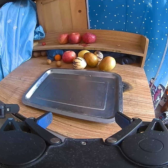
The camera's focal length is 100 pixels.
1. which is nearer, the red apple located at <69, 56> or the empty metal tray located at <37, 85>
A) the empty metal tray B) the red apple
A) the empty metal tray
2. What's the depth of the point at <94, 51> in this frame?
A) 82.7 centimetres B) 12.9 centimetres C) 24.0 centimetres D) 44.6 centimetres
D) 44.6 centimetres
3. distance from camera to the striped melon located at <79, 63>?
A) 5.2 centimetres B) 10.0 centimetres C) 36.6 centimetres D) 19.1 centimetres
C) 36.6 centimetres
